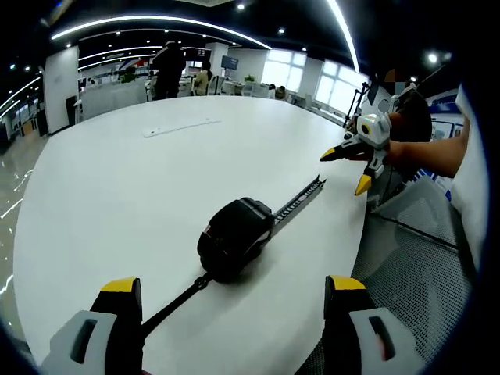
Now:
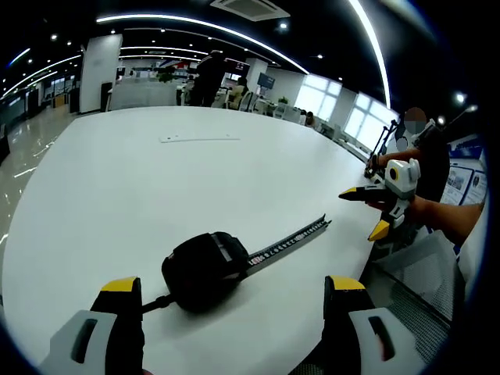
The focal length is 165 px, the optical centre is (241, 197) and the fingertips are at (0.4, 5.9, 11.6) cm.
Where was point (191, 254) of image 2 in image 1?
[227, 221]
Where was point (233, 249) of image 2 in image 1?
[262, 209]
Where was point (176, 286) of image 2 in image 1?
[214, 260]
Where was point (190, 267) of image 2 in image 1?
[226, 235]
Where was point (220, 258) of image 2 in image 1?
[255, 218]
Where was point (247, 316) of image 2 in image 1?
[279, 276]
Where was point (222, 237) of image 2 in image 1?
[249, 201]
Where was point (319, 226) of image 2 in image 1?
[316, 186]
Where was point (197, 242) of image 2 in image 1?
[230, 208]
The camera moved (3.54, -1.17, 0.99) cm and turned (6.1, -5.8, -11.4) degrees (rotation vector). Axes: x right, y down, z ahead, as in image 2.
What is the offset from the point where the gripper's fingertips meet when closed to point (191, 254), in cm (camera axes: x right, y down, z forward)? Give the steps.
In image 1: (227, 221)
Lens distortion: too large to triangulate
Estimated depth ≈ 12.8 cm
Right of the camera ≈ -4.2 cm
Down from the camera ≈ 4.7 cm
From the fingertips = (right, down, depth) − fingertips = (-4.2, 4.7, 12.8) − (0.4, 5.9, 11.6) = (-4.6, -1.2, 1.2) cm
Between the fingers? maybe
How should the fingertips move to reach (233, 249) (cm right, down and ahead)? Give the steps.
In image 1: (262, 209)
Lens distortion: small
Without the rotation = (262, 209) rotated by (-6.1, 5.8, 11.4) degrees = (275, 233)
Disparity in x = 275 − 233 = 42 px
Pixels from centre = 275 − 241 = 34 px
Depth = (focal length × move right − pixels from centre × move ahead) ÷ disparity = (165 × 3.54 − 34 × 0.99) ÷ 42 = (584.1 − 33.66) ÷ 42 = 550.44 ÷ 42 = 13.1 cm
Right of the camera ≈ -0.7 cm
Down from the camera ≈ 4.3 cm
From the fingertips = (right, down, depth) − fingertips = (-0.7, 4.3, 13.1) − (0.4, 5.9, 11.6) = (-1.1, -1.6, 1.5) cm
Between the fingers? no
